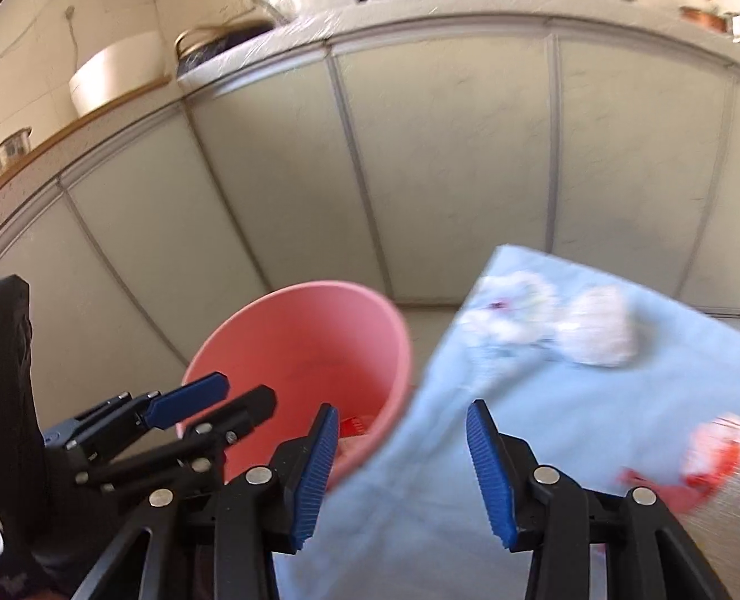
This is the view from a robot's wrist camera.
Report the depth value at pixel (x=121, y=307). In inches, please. 21.6
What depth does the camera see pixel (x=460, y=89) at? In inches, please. 20.0
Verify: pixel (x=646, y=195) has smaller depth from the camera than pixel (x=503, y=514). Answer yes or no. No
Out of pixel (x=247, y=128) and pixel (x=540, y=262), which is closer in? pixel (x=540, y=262)
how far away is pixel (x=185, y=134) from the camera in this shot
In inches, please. 26.2
